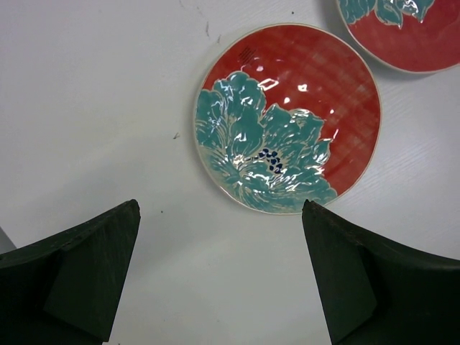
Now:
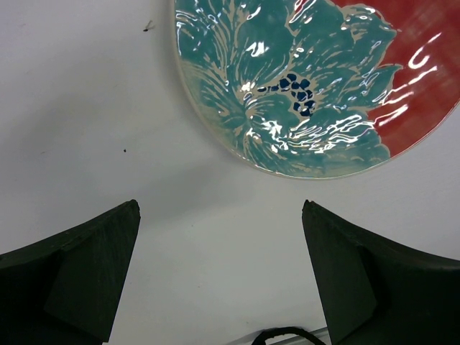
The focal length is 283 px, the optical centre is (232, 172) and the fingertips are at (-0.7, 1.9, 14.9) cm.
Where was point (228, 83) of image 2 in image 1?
[227, 156]
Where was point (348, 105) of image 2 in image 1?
[304, 164]
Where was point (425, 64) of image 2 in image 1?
[346, 137]
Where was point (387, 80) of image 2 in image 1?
[325, 148]
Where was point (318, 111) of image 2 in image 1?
[286, 169]
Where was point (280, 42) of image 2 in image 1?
[256, 131]
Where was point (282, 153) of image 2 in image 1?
[265, 198]
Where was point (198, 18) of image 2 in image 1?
[208, 122]
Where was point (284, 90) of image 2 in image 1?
[262, 158]
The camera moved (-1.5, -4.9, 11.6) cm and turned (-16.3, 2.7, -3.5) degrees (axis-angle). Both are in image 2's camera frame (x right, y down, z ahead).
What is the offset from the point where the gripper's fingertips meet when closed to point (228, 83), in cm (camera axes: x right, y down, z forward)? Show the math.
Match in image 1: (227, 156)
Lens distortion: small
With the camera's turn undone = (227, 156) rotated by (16.3, -2.7, 3.5) degrees = (216, 71)
Shift in x = 216 - 228 = -12 px
Pixels from centre = 216 - 232 = -16 px
Depth = (focal length * move right - pixels from centre * move ahead) / shift = (283 * (-1.5) - (-16) * 11.6) / (-12) = (-424.5 - (-185.6)) / (-12) = -238.9 / (-12) = 19.9 cm
Right of the camera = (x - centre x) * depth / focal length = (228 - 232) * 19.9 / 283 = -0.3 cm
Down from the camera = (y - centre y) * depth / focal length = (83 - 172) * 19.9 / 283 = -6.3 cm
From the fingertips = (right, down, depth) - fingertips = (-0.3, -6.3, 19.9) - (-0.7, 1.9, 14.9) = (0.4, -8.2, 5.0) cm
Would closing now pinch that exact spot? no
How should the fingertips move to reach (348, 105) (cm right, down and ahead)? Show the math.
Match in image 1: (304, 164)
Lens distortion: small
With the camera's turn undone = (304, 164) rotated by (16.3, -2.7, 3.5) degrees = (296, 85)
Shift in x = 296 - 348 = -52 px
Pixels from centre = 296 - 232 = 64 px
Depth = (focal length * move right - pixels from centre * move ahead) / shift = (283 * (-1.5) - 64 * 11.6) / (-52) = (-424.5 - 742.4) / (-52) = -1166.9 / (-52) = 22.4 cm
Right of the camera = (x - centre x) * depth / focal length = (348 - 232) * 22.4 / 283 = 9.2 cm
Down from the camera = (y - centre y) * depth / focal length = (105 - 172) * 22.4 / 283 = -5.3 cm
From the fingertips = (right, down, depth) - fingertips = (9.2, -5.3, 22.4) - (-0.7, 1.9, 14.9) = (9.9, -7.2, 7.5) cm
Would closing now pinch that exact spot? no
